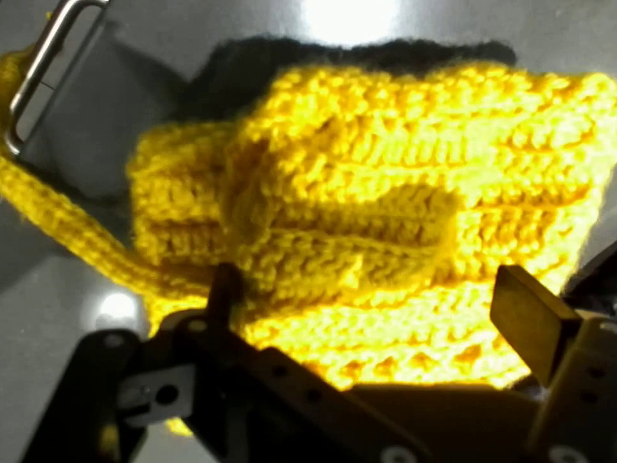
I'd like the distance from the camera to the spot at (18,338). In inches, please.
7.8

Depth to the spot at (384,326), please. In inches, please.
6.9

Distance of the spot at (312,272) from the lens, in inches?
6.0

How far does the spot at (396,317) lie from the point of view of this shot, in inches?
6.8

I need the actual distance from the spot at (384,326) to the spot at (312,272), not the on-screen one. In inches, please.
1.6

